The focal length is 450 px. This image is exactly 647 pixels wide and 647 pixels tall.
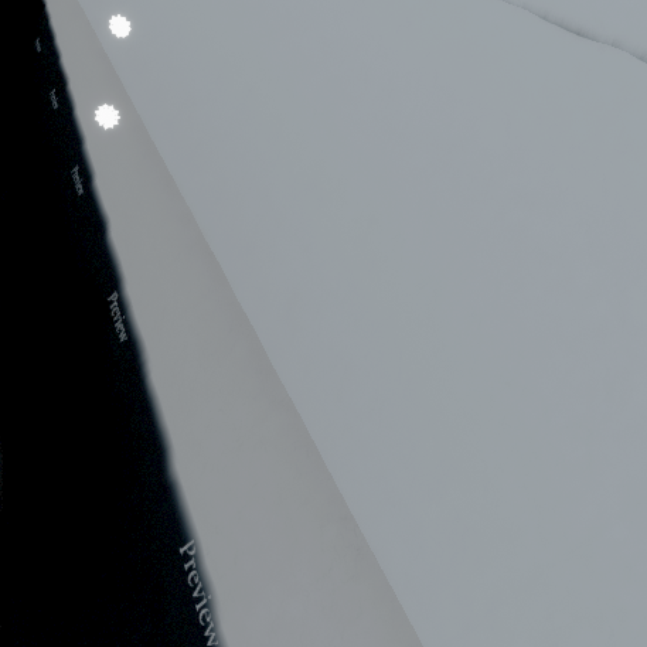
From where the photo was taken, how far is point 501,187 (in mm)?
2273

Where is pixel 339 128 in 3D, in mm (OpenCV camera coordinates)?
(112, -1357, 3012)

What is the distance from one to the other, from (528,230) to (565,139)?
52 centimetres

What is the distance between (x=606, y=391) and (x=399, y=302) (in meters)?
1.02

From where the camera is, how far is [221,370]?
358cm

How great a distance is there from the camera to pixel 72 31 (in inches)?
309

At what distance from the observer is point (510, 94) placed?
2386mm

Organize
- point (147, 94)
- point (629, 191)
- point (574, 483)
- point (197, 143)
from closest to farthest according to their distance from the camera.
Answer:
point (574, 483) < point (629, 191) < point (197, 143) < point (147, 94)

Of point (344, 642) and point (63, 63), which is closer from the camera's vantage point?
point (344, 642)

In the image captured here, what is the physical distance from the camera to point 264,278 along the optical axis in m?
2.97

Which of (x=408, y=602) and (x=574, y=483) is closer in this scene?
(x=574, y=483)

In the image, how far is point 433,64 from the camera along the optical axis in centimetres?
273

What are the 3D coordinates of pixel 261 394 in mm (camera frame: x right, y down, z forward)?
(-438, 489, 3318)

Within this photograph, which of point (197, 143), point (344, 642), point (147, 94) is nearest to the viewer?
point (344, 642)

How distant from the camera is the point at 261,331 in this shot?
287 cm

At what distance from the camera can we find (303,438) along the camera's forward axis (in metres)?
3.04

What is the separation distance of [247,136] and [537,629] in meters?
3.45

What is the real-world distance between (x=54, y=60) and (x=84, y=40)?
0.86 metres

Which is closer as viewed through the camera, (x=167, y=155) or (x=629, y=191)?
(x=629, y=191)

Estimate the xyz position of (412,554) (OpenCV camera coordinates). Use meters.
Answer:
(0.39, 0.99, 2.05)

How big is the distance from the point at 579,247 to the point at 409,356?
0.93m

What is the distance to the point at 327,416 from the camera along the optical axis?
2.45 meters

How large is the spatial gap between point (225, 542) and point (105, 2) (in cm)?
713
